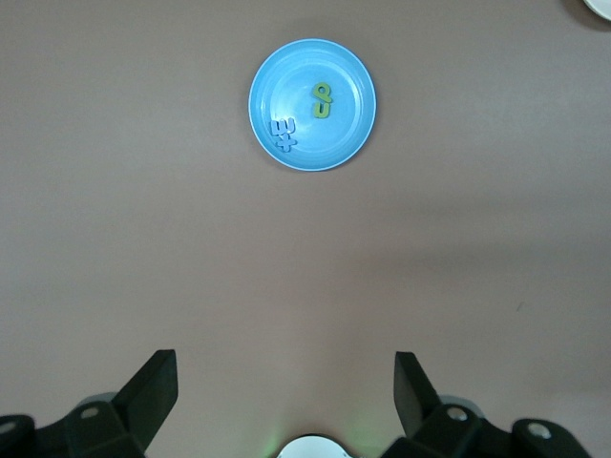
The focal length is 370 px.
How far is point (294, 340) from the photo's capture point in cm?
68.4

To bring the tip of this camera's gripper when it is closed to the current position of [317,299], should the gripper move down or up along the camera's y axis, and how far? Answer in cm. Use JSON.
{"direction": "down", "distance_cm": 5.7}

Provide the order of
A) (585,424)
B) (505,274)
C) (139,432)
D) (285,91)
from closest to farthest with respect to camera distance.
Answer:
(139,432) → (285,91) → (505,274) → (585,424)

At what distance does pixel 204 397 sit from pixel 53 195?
465 mm

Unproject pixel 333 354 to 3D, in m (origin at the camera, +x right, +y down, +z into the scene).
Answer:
(0.047, 0.226, 0.687)

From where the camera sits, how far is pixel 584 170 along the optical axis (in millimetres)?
606

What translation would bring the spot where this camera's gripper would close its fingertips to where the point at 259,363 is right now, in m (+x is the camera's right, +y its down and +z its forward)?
(-0.083, 0.183, 0.532)

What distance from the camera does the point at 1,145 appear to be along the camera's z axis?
634 millimetres

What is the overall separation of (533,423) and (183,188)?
0.619 m

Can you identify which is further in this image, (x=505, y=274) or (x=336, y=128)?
(x=505, y=274)

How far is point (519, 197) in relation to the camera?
0.619 m

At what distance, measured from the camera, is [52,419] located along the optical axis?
0.738 m

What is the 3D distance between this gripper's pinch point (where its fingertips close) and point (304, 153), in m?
0.486

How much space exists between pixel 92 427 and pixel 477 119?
645mm

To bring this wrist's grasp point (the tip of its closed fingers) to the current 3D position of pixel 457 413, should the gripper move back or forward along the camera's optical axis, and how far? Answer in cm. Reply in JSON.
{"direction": "back", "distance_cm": 6.1}

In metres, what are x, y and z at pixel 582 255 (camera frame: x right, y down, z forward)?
(0.474, 0.038, 0.634)

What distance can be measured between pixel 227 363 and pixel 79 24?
0.632 meters

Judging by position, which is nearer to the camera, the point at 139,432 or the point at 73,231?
the point at 139,432

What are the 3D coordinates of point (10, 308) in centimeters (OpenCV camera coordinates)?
(-56.2, 14.3, 69.3)

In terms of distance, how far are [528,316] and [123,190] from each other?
0.751 meters

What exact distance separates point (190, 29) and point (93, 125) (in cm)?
23.0

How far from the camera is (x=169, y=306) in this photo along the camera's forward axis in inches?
26.81

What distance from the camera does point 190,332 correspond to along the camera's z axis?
0.690 m

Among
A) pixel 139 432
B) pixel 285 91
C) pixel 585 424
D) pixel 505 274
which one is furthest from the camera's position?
pixel 585 424

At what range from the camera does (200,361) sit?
2.299 feet

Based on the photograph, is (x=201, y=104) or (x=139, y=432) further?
(x=201, y=104)

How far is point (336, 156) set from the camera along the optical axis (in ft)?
1.973
